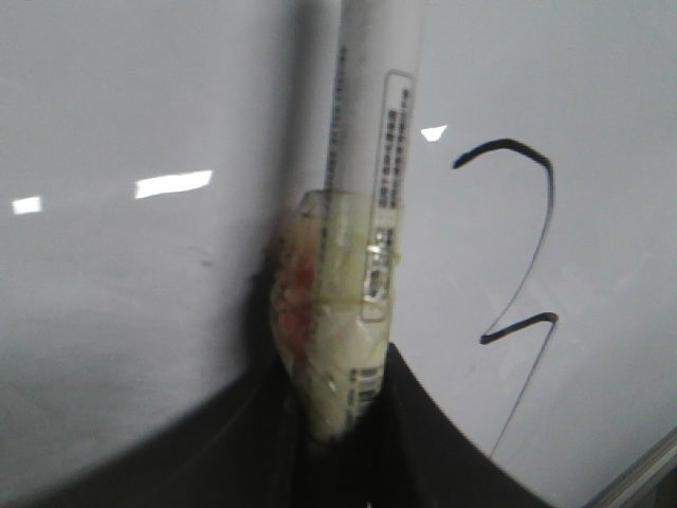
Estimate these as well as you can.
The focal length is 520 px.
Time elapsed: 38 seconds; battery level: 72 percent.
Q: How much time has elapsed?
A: 38 seconds have elapsed.
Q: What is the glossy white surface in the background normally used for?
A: Writing and drawing on
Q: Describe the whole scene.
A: A white marker pen with printing on its side is held upright in front of a glossy white board. To the right of the pen, a thin dark zigzag line is drawn on the board. Small bright reflections show on the board's surface.
Q: Compare the white marker pen located at (369, 128) with the surface at (438, 54): which one is closer to the camera? Tell me briefly.
A: Closer: the white marker pen located at (369, 128)
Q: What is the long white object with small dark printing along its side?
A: It is a white marker pen.
Q: which of the surface at (87, 303) and the surface at (557, 111) does the camera see from farther away
Tell me briefly.
A: The surface at (557, 111) is more distant.
